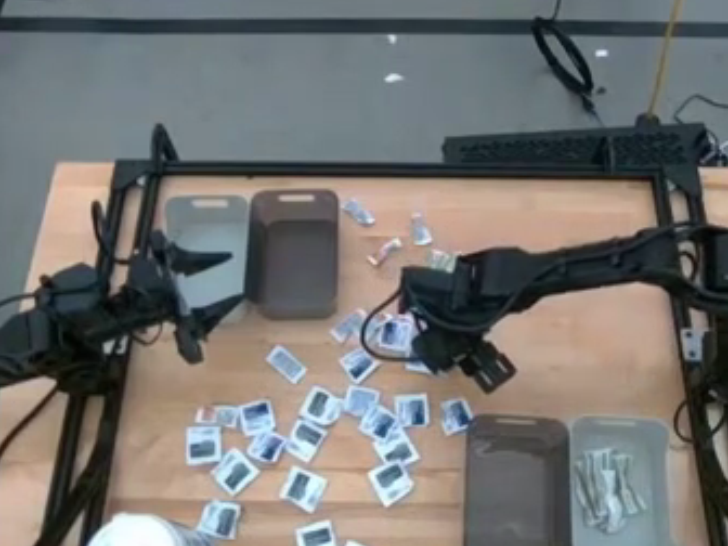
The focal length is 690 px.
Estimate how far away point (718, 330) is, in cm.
81.5
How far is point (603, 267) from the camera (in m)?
0.729
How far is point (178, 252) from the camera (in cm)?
90.2
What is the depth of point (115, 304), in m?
0.867
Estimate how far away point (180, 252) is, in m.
0.905
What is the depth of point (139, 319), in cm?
87.4
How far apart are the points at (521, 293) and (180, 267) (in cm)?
45.5
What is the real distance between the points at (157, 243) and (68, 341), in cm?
16.2
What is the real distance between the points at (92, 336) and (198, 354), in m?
0.137
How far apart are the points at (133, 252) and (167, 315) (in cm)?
9.3
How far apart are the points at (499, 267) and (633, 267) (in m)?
0.154
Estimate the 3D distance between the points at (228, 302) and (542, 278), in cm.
40.1
